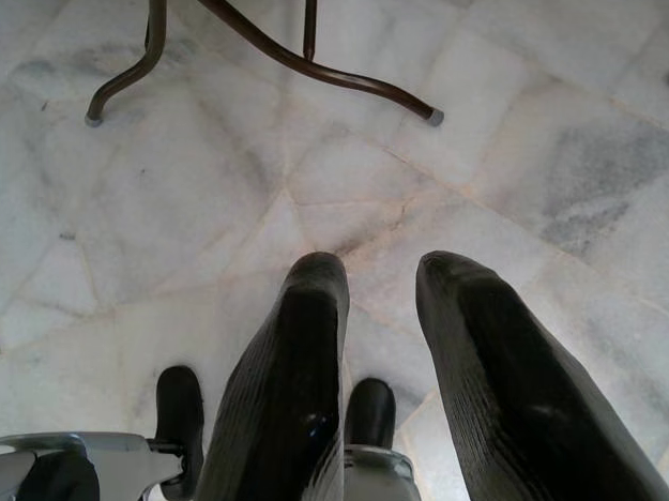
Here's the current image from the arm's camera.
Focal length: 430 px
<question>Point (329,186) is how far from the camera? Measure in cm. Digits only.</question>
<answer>72.8</answer>
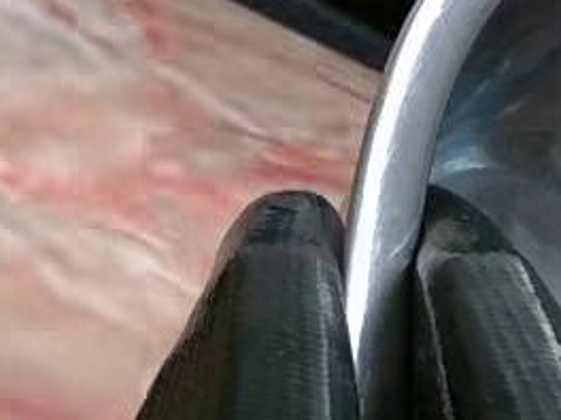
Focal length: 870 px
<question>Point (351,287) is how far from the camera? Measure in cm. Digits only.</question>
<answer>7.7</answer>
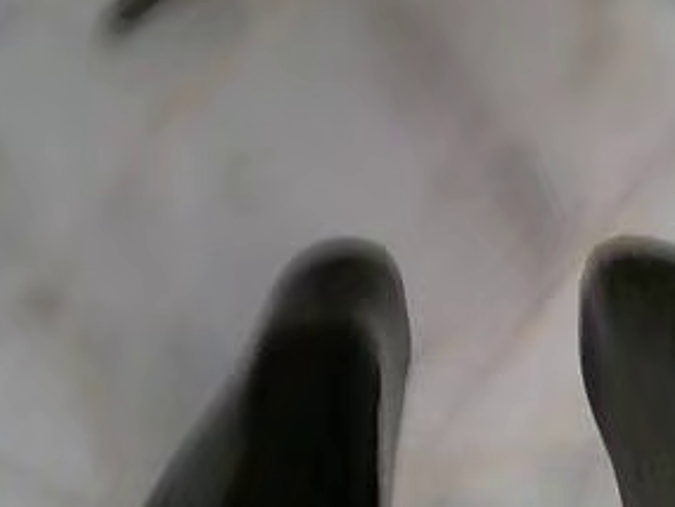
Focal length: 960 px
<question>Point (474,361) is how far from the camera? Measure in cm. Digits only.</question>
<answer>66.1</answer>
